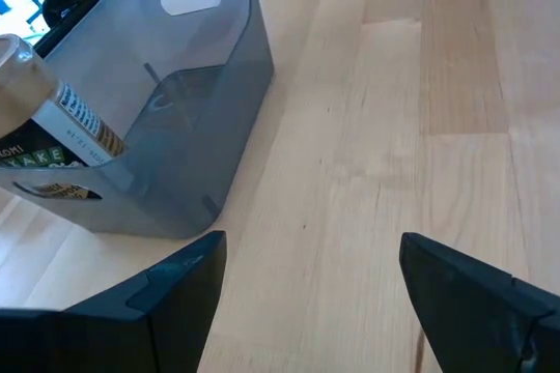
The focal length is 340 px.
**Question:** Estimate how much forward motion is left before the fingertips come level with the tan-lidded jar at (16, 114).
**Answer:** 6.6 centimetres.

**Question:** What vertical jog, in the gripper's own frame, puts the fingertips in line with the tan-lidded jar at (16, 114)?
**Answer:** 3.5 centimetres up.

**Question:** Measured only along the gripper's pointing direction, how far away from the fingertips is the grey bin at (170, 73)?
**Answer:** 25.0 centimetres.

